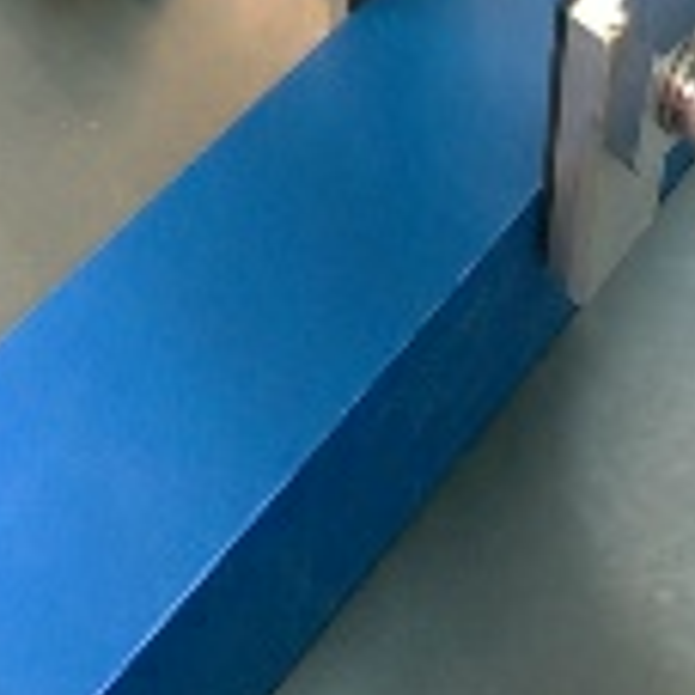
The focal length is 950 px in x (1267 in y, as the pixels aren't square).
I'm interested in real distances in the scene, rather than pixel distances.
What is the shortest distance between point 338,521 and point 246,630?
15mm

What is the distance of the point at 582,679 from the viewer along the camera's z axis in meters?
0.138

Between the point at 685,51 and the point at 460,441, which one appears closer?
the point at 685,51

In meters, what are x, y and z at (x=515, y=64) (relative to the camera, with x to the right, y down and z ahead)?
(0.024, -0.030, 0.133)

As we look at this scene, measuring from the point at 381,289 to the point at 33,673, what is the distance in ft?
0.167

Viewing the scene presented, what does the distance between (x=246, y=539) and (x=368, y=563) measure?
0.124 feet

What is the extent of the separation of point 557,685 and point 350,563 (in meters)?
0.034

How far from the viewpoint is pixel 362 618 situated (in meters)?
0.144

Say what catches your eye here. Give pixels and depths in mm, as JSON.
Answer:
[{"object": "bar", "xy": [283, 411], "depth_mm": 113}]

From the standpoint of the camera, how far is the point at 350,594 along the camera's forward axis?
0.143 meters

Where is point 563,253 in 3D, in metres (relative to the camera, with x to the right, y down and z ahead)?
(0.029, -0.010, 0.126)

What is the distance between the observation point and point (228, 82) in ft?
0.622

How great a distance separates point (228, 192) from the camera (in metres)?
0.128

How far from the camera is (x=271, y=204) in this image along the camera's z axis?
12.6 cm

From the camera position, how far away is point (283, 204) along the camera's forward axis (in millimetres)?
126

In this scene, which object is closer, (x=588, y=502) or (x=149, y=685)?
(x=149, y=685)

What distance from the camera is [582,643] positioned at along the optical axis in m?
0.140

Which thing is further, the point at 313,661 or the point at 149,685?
the point at 313,661
